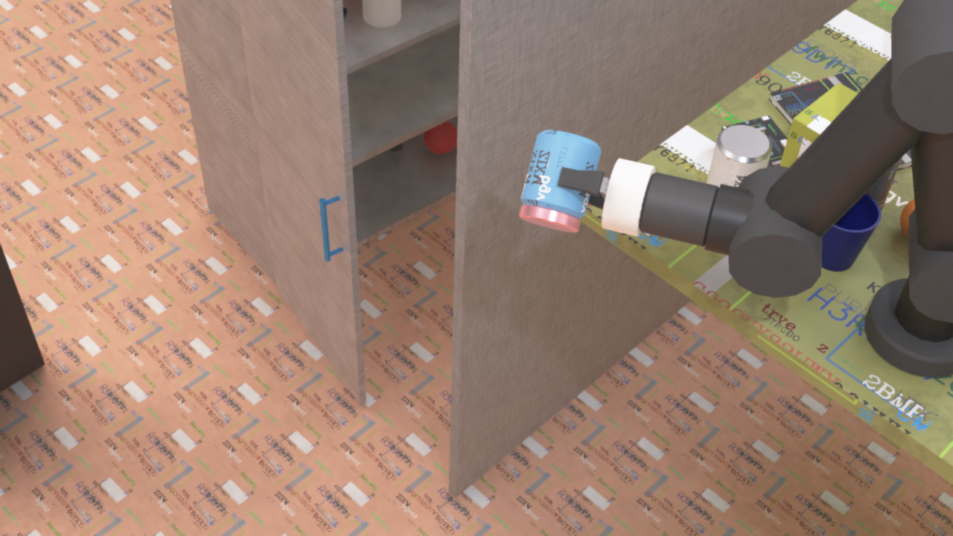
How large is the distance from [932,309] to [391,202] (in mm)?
1659

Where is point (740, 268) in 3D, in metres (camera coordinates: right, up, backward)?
(0.280, 0.000, -1.342)

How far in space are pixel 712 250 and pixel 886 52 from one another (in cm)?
64.3

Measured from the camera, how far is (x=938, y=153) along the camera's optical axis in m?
1.234

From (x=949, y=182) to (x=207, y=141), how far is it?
1741 millimetres

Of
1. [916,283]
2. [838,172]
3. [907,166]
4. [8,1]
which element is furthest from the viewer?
[8,1]

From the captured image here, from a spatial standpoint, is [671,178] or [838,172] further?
[671,178]

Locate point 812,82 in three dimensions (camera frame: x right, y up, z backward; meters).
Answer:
(0.469, 0.259, -1.763)

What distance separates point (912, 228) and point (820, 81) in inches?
16.87

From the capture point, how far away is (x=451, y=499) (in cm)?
237.3

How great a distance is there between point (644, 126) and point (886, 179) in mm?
615

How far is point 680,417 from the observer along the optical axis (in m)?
2.513

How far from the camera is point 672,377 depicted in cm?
257.9

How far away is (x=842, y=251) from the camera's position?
4.940 ft

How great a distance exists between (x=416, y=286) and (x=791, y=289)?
1449 millimetres

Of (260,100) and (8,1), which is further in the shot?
(8,1)

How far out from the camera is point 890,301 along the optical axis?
4.811 feet

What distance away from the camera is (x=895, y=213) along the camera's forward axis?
161.2 cm

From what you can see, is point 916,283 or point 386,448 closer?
point 916,283

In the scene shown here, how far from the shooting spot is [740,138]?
151.6 cm

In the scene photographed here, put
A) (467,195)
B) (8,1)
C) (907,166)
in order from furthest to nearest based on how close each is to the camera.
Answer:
(8,1) > (467,195) > (907,166)

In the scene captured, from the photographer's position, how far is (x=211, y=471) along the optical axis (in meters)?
2.397

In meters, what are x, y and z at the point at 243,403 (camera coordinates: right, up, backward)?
(-0.462, -0.268, -2.505)
